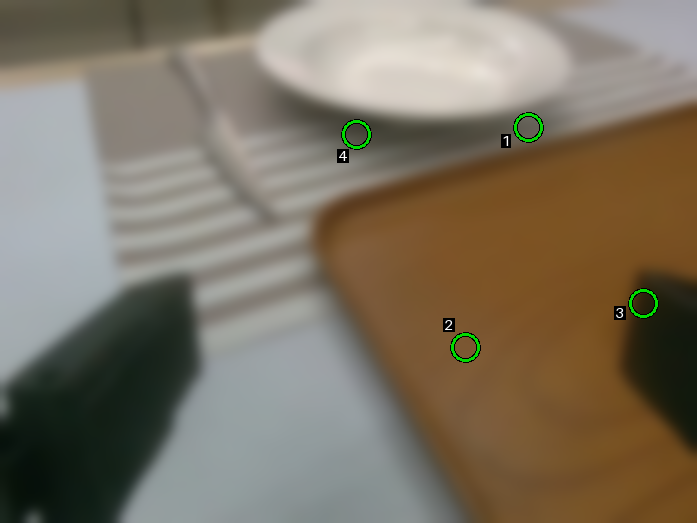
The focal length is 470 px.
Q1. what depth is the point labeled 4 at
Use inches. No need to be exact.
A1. 12 inches.

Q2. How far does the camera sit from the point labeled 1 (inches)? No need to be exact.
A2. 12 inches.

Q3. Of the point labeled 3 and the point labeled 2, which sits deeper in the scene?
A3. The point labeled 2.

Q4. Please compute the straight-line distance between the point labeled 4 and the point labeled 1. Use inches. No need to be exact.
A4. 5 inches.

